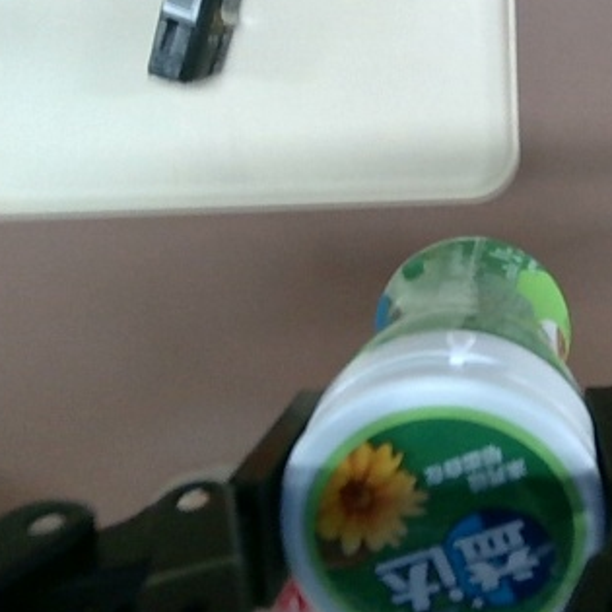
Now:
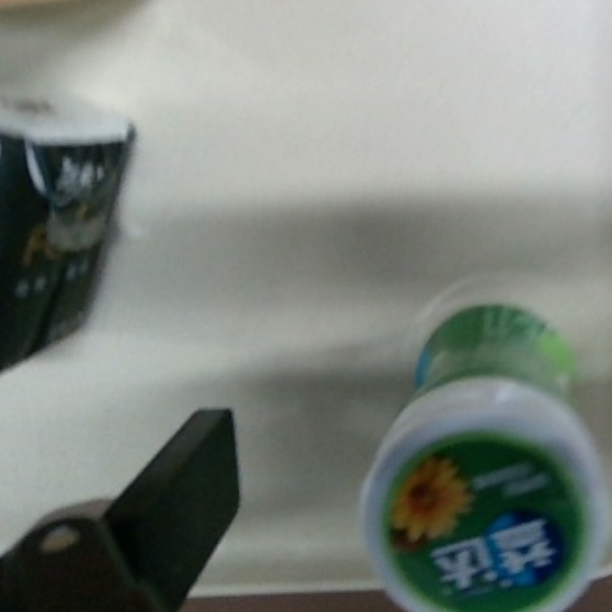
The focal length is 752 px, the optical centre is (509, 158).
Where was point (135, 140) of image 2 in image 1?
out of view
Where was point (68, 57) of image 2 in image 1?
out of view
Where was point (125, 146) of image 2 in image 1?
out of view
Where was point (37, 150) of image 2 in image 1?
out of view
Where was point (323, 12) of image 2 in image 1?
out of view
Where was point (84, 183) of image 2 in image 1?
out of view
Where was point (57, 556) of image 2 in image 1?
on the gripper
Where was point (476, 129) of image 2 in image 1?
out of view
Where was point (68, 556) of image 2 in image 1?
on the gripper
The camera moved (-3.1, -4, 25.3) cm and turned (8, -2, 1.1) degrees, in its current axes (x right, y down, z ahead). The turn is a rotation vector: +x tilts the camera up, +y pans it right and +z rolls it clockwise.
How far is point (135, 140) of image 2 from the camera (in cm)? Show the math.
In image 1: out of view, so can't triangulate
Depth by eye: about 23.7 cm
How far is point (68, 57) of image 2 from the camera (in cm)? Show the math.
In image 1: out of view, so can't triangulate
Depth by eye: about 23.4 cm
